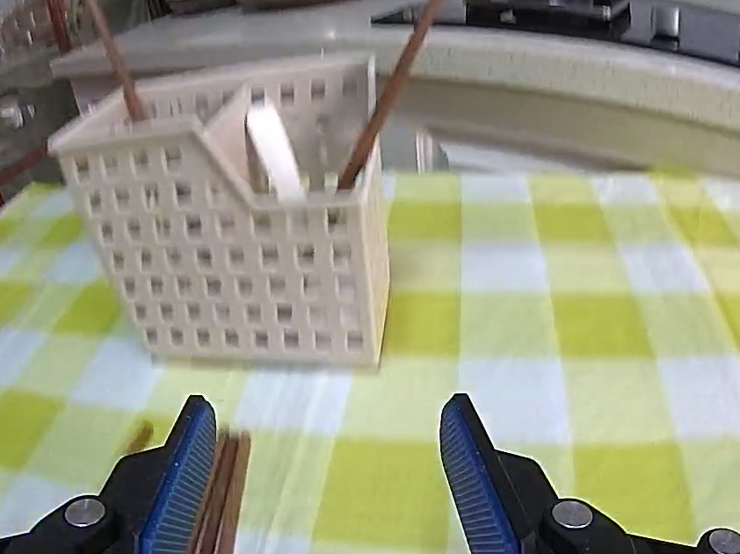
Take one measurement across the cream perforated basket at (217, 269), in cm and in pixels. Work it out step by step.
True span ≈ 16.2 cm
Opposite edges: (208, 70), (231, 360)
Apparent span = √((231 − 208)² + (360 − 70)²) = 291 px
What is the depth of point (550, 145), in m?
0.510
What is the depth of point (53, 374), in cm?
32.1
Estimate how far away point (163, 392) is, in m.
0.297
